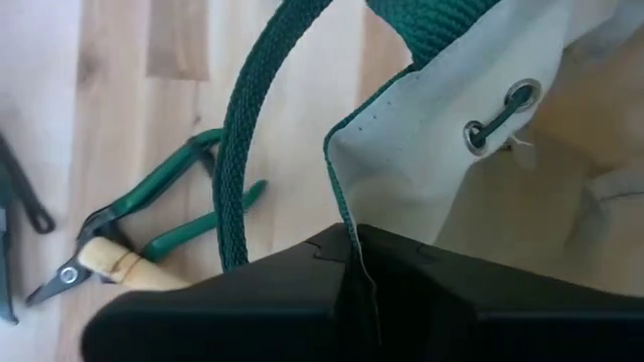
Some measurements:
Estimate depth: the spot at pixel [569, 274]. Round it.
20 cm.
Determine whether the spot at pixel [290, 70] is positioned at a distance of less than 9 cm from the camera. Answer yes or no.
No.
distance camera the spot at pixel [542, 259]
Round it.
20 cm.
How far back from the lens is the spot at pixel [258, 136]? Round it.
20 cm.
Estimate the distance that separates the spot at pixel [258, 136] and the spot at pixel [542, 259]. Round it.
19 cm.
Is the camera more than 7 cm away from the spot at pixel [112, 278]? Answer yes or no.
Yes.
